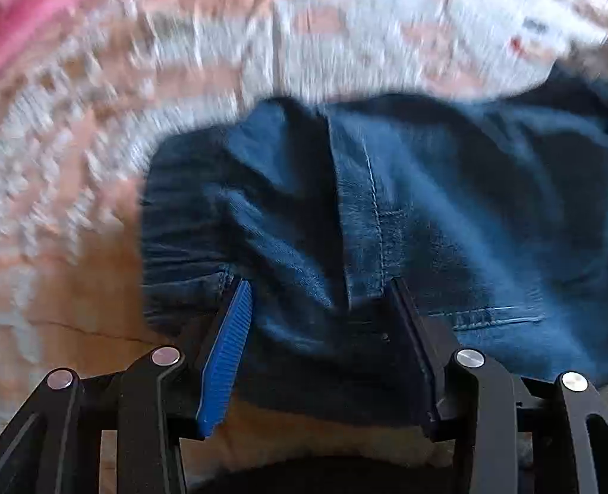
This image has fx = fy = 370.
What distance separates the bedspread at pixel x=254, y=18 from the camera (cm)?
27.4 cm, roughly.
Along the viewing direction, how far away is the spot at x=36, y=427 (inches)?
I'd say 2.1 in.
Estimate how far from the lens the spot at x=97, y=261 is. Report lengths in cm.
That's 17.4 cm.
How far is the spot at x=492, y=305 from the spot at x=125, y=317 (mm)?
Close to 166 mm.
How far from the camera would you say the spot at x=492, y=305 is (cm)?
The depth is 13.0 cm.
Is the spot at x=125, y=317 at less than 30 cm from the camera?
Yes.
